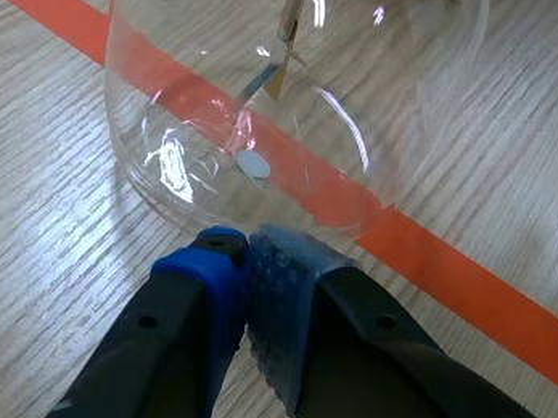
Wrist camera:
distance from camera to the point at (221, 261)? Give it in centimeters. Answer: 10.9
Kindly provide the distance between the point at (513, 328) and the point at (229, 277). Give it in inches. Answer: 4.4
